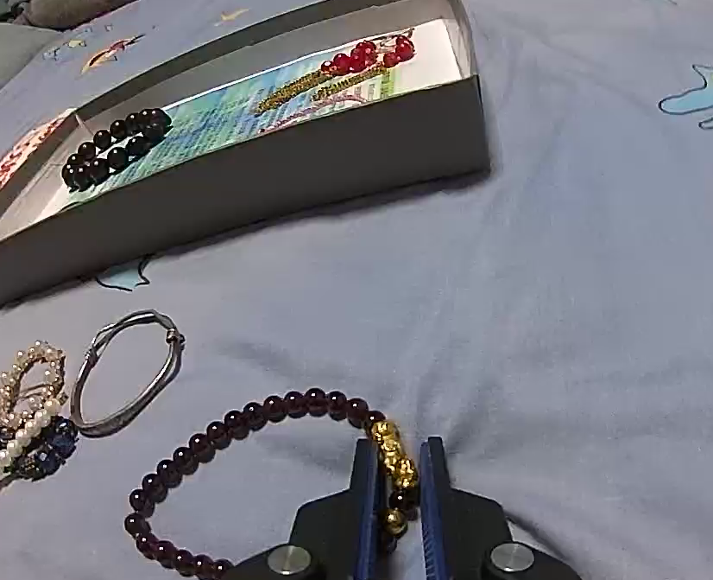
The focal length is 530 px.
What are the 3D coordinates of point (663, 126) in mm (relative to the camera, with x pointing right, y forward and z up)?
(114, 170, 64)

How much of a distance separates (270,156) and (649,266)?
0.128 metres

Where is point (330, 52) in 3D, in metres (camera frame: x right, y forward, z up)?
(-0.019, 0.326, 0.157)

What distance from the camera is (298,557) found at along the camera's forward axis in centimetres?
7.1

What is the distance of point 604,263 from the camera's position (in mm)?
135

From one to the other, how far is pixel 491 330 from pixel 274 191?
0.326 feet

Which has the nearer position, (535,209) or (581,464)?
(581,464)

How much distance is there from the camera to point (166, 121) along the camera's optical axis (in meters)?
0.325

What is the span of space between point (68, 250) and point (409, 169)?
15.4cm

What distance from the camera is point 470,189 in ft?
0.578

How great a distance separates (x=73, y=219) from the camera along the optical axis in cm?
20.2

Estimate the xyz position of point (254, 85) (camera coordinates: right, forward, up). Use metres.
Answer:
(-0.069, 0.331, 0.136)

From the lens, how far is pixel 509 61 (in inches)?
9.30

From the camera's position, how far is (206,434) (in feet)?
0.438

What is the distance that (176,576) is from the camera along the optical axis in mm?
109

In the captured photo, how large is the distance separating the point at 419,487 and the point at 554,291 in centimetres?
6.4

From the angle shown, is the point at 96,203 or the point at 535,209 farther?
the point at 96,203

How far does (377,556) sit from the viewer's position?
9.9 centimetres

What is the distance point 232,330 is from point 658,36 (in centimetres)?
25.4

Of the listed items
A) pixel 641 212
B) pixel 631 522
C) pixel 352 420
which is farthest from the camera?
pixel 641 212

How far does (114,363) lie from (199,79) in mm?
252

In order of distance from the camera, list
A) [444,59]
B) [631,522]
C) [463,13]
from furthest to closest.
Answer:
[444,59], [463,13], [631,522]

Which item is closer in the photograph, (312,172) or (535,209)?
(535,209)
